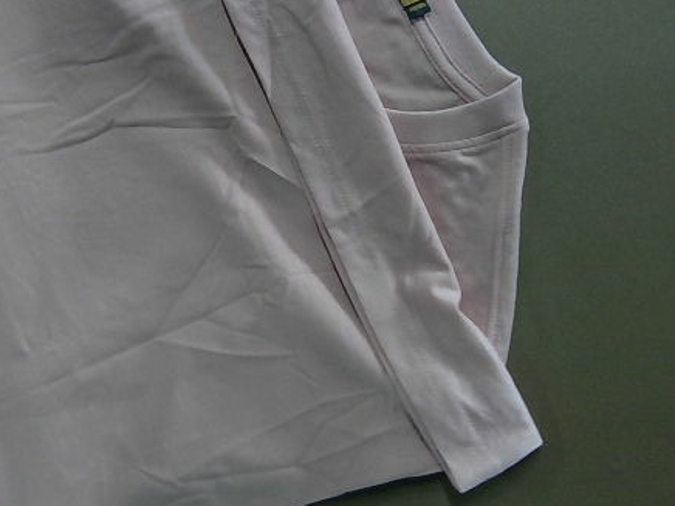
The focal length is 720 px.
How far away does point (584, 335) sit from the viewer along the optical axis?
1.114 feet

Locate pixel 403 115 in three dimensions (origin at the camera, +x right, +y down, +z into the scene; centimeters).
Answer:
(3.3, -6.8, 35.2)

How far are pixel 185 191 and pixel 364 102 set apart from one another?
10.5cm

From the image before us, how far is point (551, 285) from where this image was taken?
0.342m

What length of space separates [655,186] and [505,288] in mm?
83

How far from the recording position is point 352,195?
35.9 cm

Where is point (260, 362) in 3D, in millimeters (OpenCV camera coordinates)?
(-40, 57, 373)

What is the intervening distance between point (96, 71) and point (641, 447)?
0.334 metres

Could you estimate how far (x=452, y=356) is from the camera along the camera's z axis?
0.352m

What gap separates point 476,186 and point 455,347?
79mm

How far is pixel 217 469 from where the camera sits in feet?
1.246

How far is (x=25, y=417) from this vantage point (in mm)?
396

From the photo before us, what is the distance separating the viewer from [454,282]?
0.350 meters

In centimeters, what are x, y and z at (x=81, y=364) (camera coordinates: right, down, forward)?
(-14.0, 6.1, 39.1)

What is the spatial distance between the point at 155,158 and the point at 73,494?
18.8 centimetres

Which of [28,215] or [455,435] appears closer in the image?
[455,435]

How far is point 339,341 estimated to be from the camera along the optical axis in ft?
1.193

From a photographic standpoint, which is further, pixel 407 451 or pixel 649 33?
pixel 407 451

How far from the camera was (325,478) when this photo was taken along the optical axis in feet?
1.209

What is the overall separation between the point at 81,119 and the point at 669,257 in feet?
1.006
